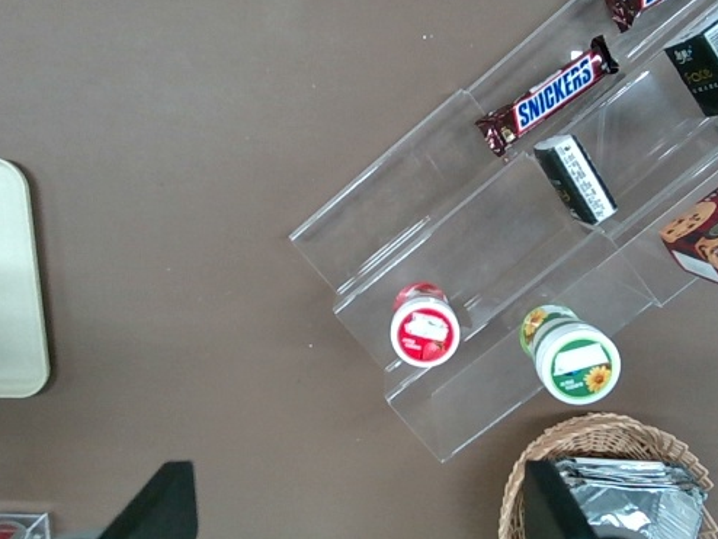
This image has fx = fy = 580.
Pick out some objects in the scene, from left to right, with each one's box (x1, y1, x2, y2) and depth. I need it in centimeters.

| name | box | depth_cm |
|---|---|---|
| clear plastic bin | [334, 157, 590, 366] | 60.0 |
| clear plastic bin | [385, 231, 657, 461] | 58.7 |
| white tub with red label | [390, 282, 461, 368] | 40.0 |
| chocolate candy bar | [475, 36, 619, 155] | 51.4 |
| white tub with green lid | [520, 305, 621, 405] | 37.0 |
| chocolate candy bar | [533, 135, 616, 225] | 42.6 |

